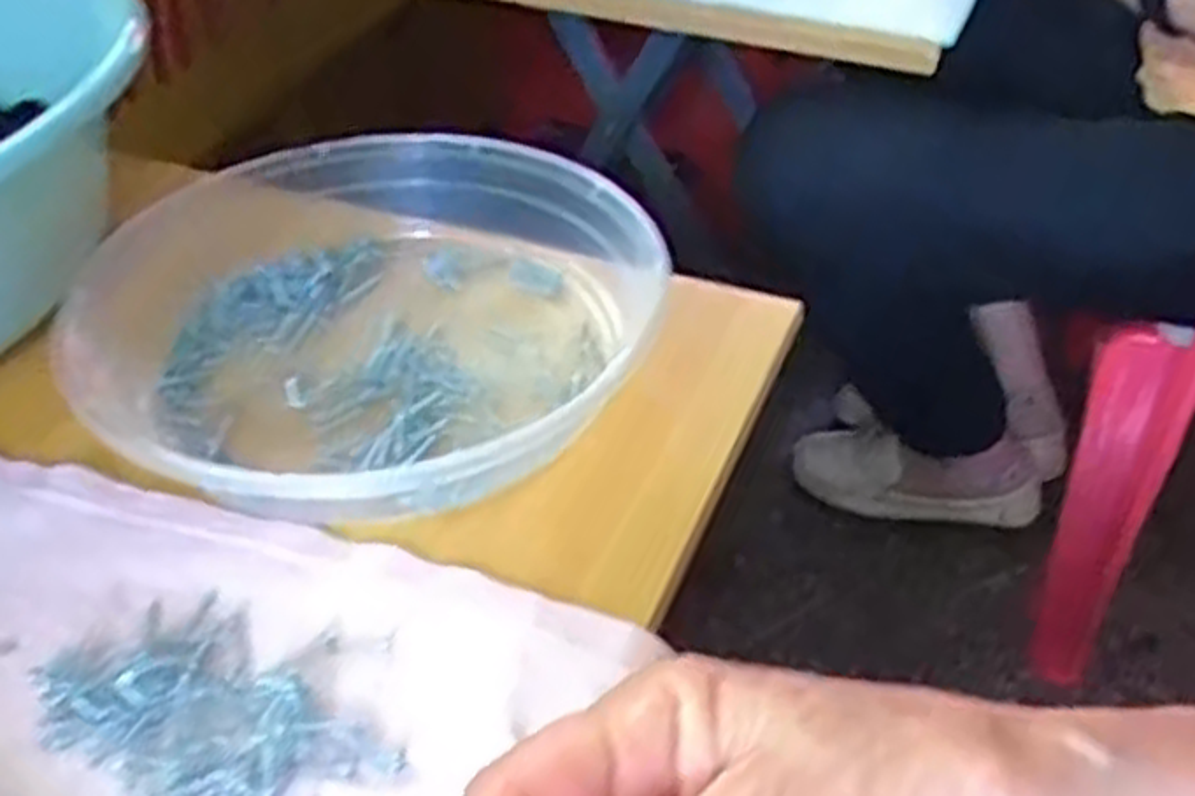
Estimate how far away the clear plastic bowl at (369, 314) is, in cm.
44.4
